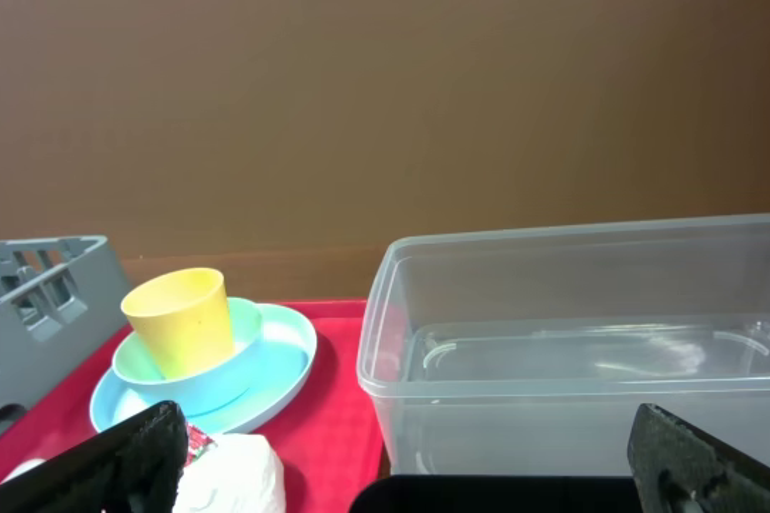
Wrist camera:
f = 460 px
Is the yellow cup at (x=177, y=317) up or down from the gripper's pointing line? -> The gripper should go down.
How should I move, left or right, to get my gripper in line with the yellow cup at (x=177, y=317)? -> Left.
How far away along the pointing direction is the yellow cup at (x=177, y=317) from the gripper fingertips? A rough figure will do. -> 21 centimetres from the fingertips.
